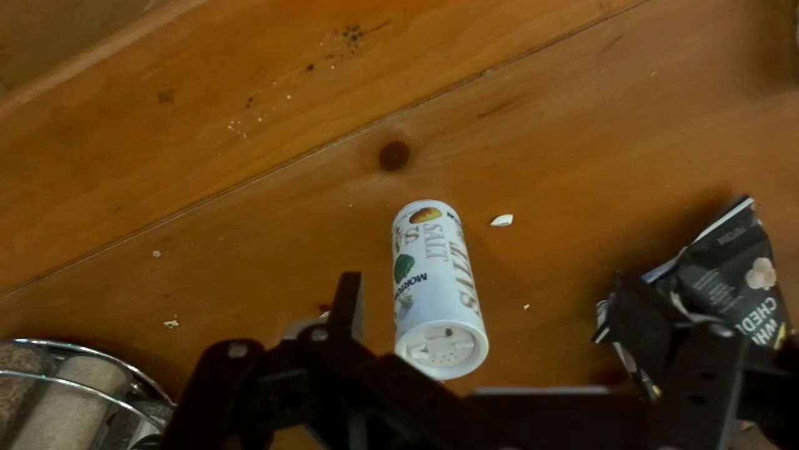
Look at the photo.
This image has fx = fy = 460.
### Can I get the width of the small white cylindrical salt bottle? (in centimeters)
Approximately 4.0 centimetres

### The small white cylindrical salt bottle length? (in centimeters)
Approximately 9.6 centimetres

